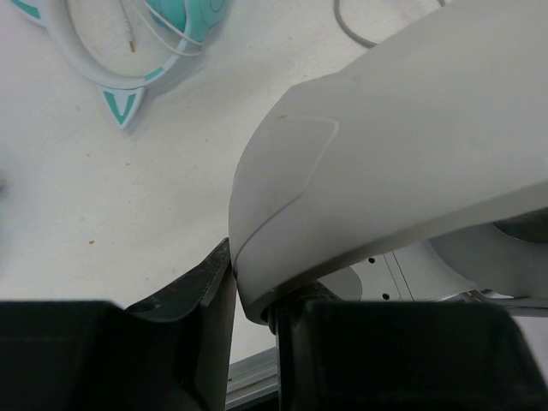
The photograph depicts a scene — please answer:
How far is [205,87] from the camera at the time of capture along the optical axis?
35.0 cm

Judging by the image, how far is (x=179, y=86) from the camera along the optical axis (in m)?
0.353

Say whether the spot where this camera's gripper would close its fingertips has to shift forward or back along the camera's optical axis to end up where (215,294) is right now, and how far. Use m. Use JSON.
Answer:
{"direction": "back", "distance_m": 0.064}

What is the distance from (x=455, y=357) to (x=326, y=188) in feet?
0.183

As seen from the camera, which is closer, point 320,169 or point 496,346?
point 496,346

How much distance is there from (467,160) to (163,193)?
347 mm

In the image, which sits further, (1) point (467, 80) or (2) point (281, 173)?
(2) point (281, 173)

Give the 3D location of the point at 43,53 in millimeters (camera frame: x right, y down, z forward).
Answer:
(-244, -169, 361)

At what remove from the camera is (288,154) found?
98mm

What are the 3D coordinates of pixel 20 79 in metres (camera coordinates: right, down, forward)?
(-0.275, -0.144, 0.369)

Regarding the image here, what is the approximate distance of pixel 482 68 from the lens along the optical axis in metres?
0.067

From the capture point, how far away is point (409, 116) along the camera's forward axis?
75 millimetres

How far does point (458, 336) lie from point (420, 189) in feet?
0.137

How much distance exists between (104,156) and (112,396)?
39.2 centimetres

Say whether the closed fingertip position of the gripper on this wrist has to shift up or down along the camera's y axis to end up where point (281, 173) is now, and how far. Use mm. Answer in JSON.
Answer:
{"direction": "up", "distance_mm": 27}

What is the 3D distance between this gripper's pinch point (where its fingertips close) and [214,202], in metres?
0.230

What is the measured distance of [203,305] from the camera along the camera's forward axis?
0.075 meters

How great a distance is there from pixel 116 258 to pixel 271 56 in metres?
0.287

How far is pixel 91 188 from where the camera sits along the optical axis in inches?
15.13

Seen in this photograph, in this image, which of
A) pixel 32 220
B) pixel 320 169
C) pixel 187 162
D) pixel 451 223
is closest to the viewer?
pixel 451 223

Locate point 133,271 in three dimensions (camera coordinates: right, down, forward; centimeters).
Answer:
(-16.0, 7.4, 39.8)

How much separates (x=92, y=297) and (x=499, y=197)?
449mm

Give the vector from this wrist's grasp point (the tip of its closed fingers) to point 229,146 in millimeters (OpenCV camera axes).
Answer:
(-35, -83, 209)

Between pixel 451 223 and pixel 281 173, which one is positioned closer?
pixel 451 223

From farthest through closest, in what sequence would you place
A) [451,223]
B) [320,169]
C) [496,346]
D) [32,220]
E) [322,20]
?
[32,220] → [322,20] → [320,169] → [451,223] → [496,346]

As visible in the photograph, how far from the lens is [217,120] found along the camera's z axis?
355 millimetres

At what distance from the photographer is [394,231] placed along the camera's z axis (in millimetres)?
68
